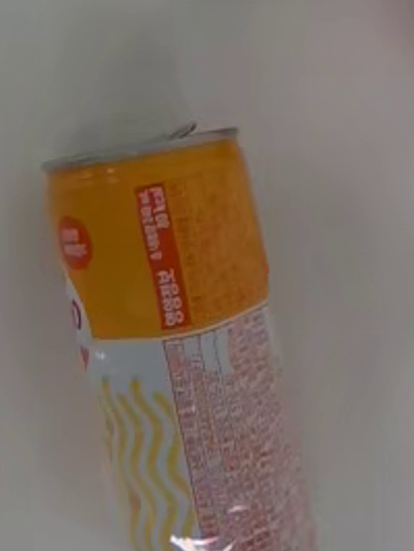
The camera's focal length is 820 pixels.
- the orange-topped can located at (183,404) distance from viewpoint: 20 centimetres
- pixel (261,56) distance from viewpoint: 24 centimetres
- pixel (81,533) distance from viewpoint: 25 centimetres
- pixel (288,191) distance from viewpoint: 25 centimetres
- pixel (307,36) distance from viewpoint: 24 centimetres
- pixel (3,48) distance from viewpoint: 23 centimetres
